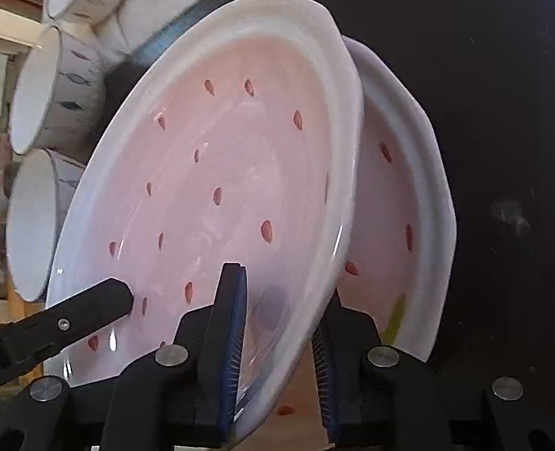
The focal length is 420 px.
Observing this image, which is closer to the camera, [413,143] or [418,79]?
[413,143]

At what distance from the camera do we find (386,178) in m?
0.118

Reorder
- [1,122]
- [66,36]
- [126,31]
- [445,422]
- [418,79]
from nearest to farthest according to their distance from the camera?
1. [445,422]
2. [418,79]
3. [66,36]
4. [126,31]
5. [1,122]

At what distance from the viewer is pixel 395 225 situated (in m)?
0.117

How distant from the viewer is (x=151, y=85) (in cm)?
19.3

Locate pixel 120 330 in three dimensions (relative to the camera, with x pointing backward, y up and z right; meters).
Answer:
(-0.196, -0.055, -0.079)

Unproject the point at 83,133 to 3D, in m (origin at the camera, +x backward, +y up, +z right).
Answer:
(-0.304, 0.071, -0.157)

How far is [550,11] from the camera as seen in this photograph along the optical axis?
0.402 feet

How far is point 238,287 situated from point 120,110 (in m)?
0.142

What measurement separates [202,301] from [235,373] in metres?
0.083

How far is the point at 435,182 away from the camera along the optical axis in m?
0.111

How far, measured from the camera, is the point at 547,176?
0.128 m

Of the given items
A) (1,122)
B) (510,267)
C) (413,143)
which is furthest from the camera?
(1,122)

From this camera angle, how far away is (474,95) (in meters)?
0.145

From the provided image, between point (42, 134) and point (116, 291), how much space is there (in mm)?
163

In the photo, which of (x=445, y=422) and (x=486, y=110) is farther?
(x=486, y=110)

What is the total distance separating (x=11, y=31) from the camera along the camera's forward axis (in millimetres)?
763

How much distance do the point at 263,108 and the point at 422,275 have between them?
8.5cm

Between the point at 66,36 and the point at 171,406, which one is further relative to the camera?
the point at 66,36

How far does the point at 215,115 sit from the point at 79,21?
0.259 metres

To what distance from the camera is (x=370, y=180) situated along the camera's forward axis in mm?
119

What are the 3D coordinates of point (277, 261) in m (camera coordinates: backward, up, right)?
(-0.143, -0.012, 0.000)

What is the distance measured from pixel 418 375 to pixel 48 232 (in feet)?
0.777
